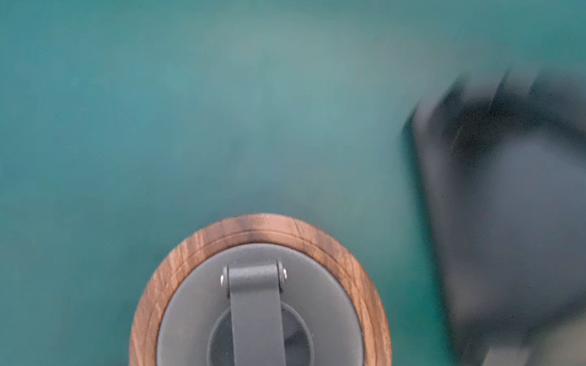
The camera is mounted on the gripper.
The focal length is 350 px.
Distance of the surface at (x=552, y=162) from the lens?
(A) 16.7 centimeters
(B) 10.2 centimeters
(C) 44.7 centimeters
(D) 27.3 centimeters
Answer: A
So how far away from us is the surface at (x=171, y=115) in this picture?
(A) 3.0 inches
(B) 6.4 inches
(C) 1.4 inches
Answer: B
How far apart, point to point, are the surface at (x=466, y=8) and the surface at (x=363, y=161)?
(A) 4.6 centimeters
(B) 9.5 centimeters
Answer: B
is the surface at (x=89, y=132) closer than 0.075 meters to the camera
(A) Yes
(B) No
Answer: B
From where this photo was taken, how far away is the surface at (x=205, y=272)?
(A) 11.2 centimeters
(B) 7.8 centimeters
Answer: A
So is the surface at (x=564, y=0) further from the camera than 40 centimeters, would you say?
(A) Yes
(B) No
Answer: B
